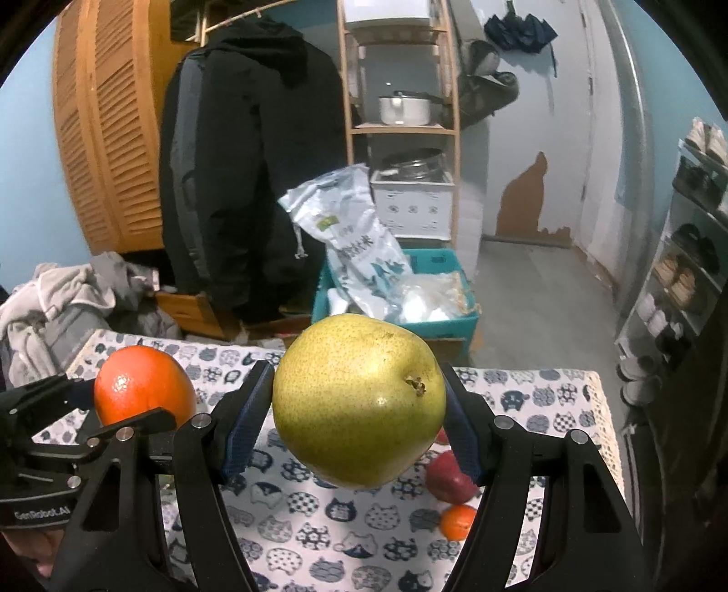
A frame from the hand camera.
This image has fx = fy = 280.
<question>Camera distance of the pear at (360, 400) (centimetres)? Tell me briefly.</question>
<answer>It's 7.2 centimeters away.</answer>
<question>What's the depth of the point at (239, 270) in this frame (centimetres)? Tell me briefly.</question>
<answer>Estimated at 65.6 centimeters.</answer>
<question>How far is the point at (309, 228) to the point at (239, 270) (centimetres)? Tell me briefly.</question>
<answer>Somewhere around 23.0 centimeters.</answer>
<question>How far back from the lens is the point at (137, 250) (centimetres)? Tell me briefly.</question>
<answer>About 82.0 centimeters from the camera.</answer>
